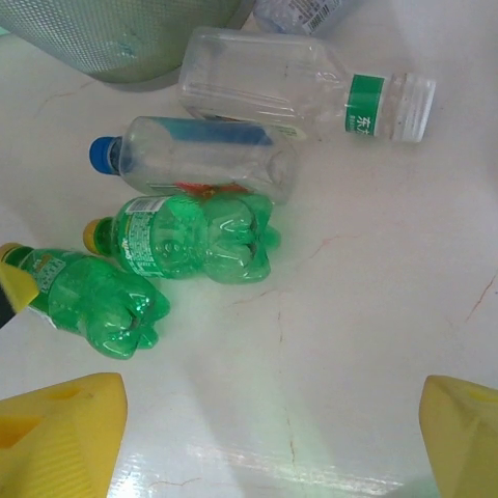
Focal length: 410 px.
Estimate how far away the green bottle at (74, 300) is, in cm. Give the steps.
Real span ≈ 5.6 cm
Endpoints: (61, 328), (96, 257)
Apparent span = √((96 − 61)² + (328 − 257)²) = 79 px
Distance = focal length × real span / apparent span = 410 × 5.6 / 79 = 29.1 cm
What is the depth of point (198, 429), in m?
0.304
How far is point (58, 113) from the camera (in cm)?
39.4
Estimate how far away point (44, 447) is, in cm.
6.3
